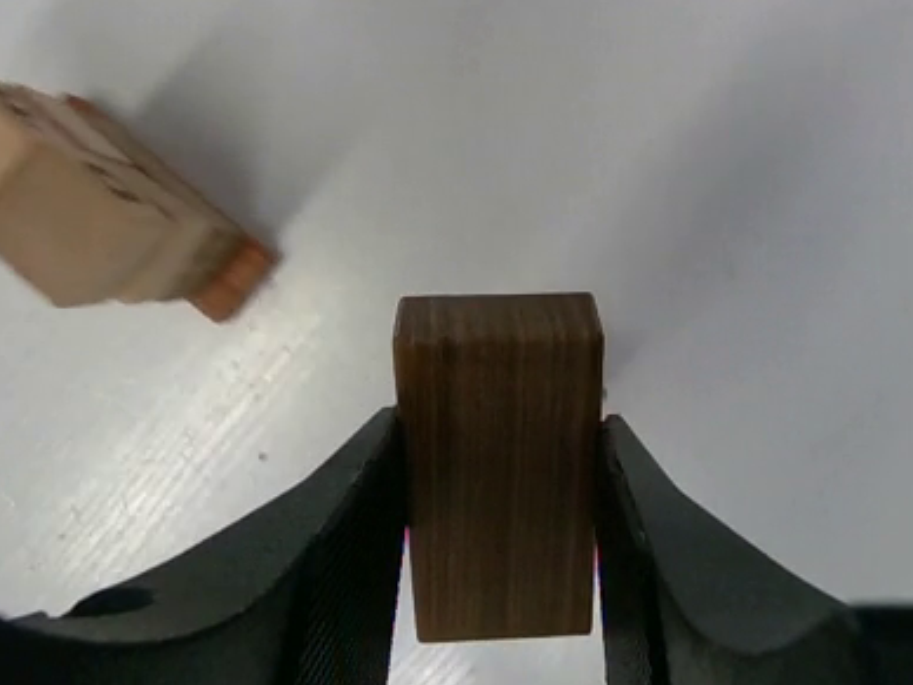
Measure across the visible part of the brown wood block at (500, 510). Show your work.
Physical size ≈ 5.7 cm
Edges: (496, 298), (503, 637)
Size in pixels = √((503 - 496)² + (637 - 298)²) = 339 px
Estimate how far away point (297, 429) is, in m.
0.339
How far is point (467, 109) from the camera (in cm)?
33.5
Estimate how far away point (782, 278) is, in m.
0.346
